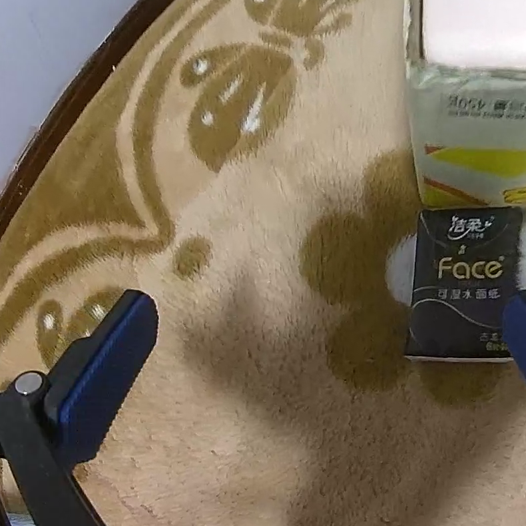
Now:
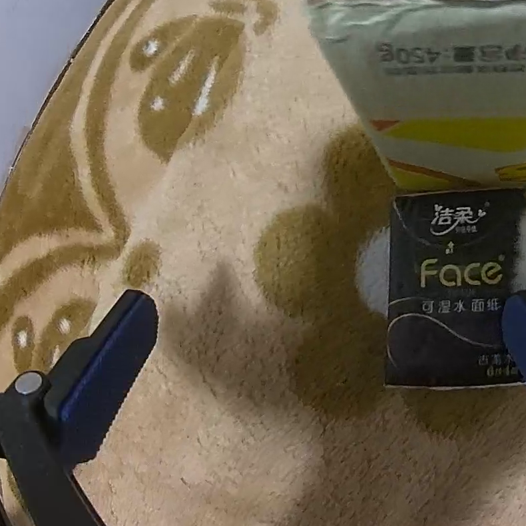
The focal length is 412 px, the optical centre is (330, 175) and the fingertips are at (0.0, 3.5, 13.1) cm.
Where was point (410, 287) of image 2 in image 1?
[430, 278]
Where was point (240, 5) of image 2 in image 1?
[286, 40]
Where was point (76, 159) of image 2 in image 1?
[122, 159]
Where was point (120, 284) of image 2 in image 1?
[170, 272]
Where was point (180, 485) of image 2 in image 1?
[210, 457]
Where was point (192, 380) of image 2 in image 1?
[237, 356]
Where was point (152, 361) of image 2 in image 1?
[198, 340]
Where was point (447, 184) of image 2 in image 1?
[462, 202]
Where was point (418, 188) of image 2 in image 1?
[438, 204]
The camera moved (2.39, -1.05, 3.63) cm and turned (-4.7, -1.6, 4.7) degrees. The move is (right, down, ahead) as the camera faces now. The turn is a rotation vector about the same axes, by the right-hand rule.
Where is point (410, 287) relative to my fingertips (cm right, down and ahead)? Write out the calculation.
Same point in image 1: (430, 278)
Lens distortion: small
With the camera's turn undone = (430, 278) rotated by (4.7, 1.6, -4.7) degrees = (447, 235)
Shift in y = 235 − 287 = -52 px
Pixels from centre = 235 − 175 = 60 px
Depth = (focal length × move down − pixels from centre × move ahead) ÷ shift = (412 × (-1.05) − 60 × 3.63) ÷ (-52) = (-432.6 − 217.8) ÷ (-52) = -650.4 ÷ (-52) = 12.5 cm
Right of the camera = (x − centre x) × depth ÷ focal length = (410 − 330) × 12.5 ÷ 412 = 2.4 cm
Down from the camera = (y − centre y) × depth ÷ focal length = (287 − 175) × 12.5 ÷ 412 = 3.4 cm
Offset = (right, down, depth) − fingertips = (2.4, 3.4, 12.5) − (0.0, 3.5, 13.1) = (2.4, -0.1, -0.6) cm
Is that point where the fingertips would close? maybe
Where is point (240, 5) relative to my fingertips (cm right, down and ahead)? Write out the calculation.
Same point in image 1: (286, 40)
Lens distortion: too large to triangulate
Depth ≈ 22.8 cm
Right of the camera ≈ -5.4 cm
Down from the camera ≈ -10.2 cm
Offset = (right, down, depth) − fingertips = (-5.4, -10.2, 22.8) − (0.0, 3.5, 13.1) = (-5.4, -13.7, 9.7) cm
Is that point where the fingertips would close? no
